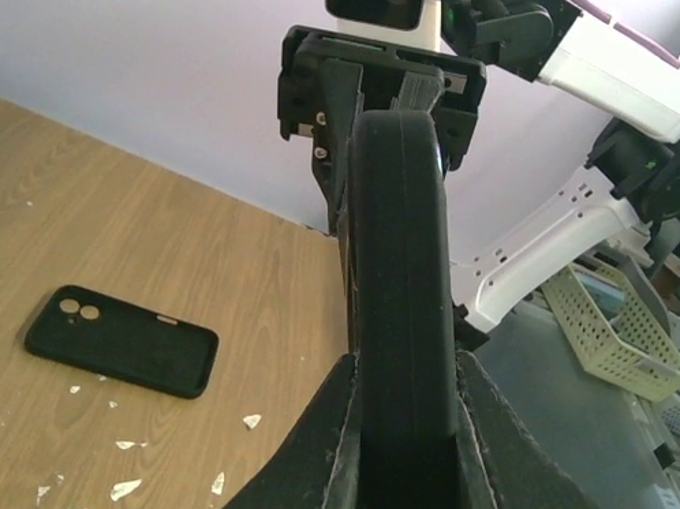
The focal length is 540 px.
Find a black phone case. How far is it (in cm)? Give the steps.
Position in the image: (133, 344)
Opposite edges: (40, 315), (211, 368)
Apparent size = sqrt((211 - 40)^2 + (368 - 315)^2) = 179 px
True size: about 15.1 cm
Depth = focal length * true size / apparent size = 540 * 15.1 / 179 = 45.6 cm
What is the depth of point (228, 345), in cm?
54.4
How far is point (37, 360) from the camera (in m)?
0.428
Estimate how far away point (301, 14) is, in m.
0.699
